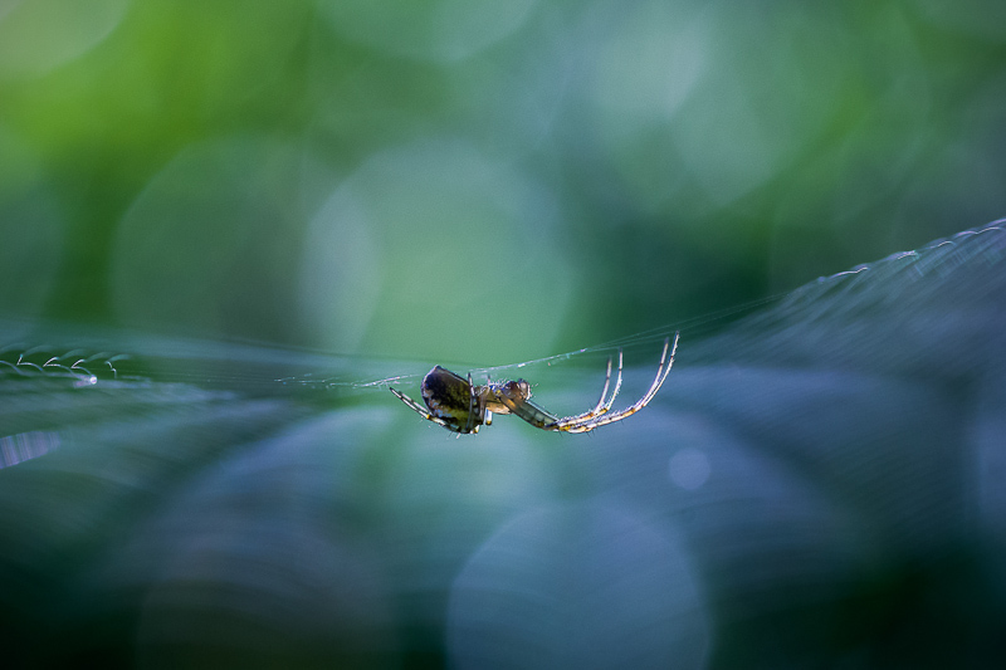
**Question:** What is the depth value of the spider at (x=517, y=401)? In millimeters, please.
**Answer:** That's 39 mm.

